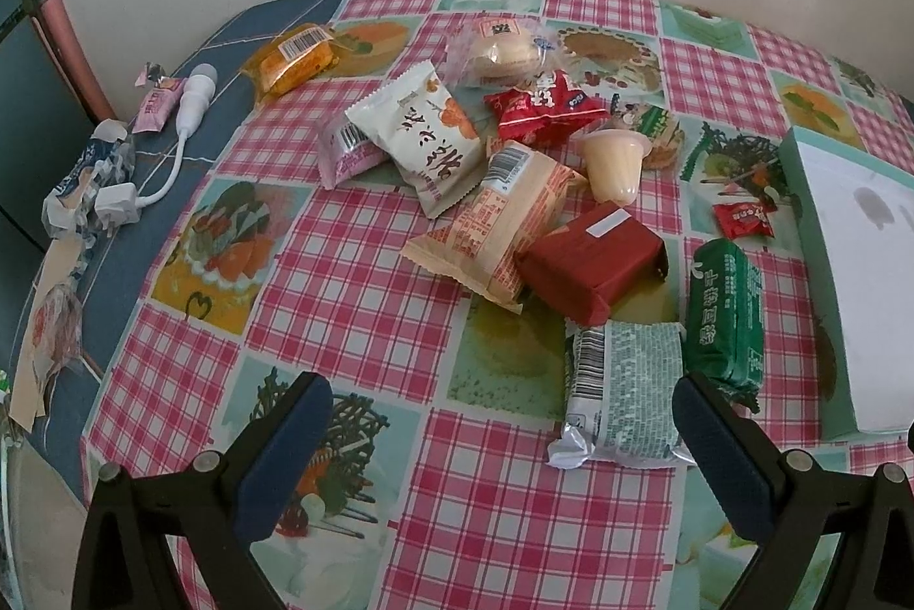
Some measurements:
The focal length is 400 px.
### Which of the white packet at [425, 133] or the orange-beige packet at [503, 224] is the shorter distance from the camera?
the orange-beige packet

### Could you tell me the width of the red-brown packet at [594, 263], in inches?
1.7 inches

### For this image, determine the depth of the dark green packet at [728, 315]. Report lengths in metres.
0.156 metres

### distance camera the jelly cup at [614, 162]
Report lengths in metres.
0.215 metres

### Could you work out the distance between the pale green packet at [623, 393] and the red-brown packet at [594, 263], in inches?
2.3 inches

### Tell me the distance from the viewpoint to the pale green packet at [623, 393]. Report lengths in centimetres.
15.3 centimetres

